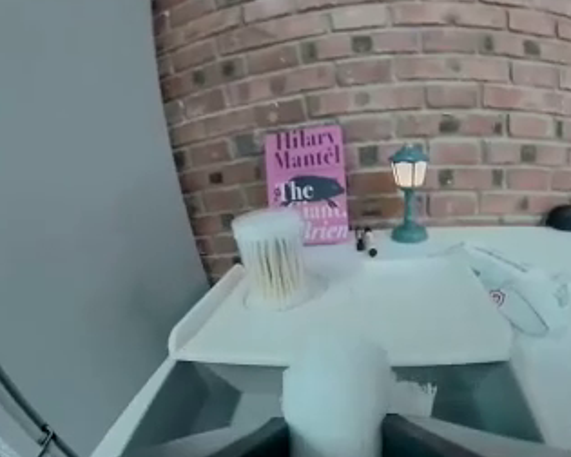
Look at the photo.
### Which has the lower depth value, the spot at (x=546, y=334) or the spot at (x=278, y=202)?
The spot at (x=546, y=334).

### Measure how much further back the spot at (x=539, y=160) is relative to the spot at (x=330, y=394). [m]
0.384 m.

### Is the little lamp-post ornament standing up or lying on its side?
Standing upright

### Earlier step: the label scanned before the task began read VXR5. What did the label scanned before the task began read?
The label read VXR5.

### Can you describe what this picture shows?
A gripper with a white object is in front of a white surface holding a tub of cotton swabs, a pink Hilary Mantel book and a small teal lantern, with a brick wall behind.

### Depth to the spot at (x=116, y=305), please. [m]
0.426 m.

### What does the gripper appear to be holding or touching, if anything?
It appears to have a rounded white object between its dark fingers.

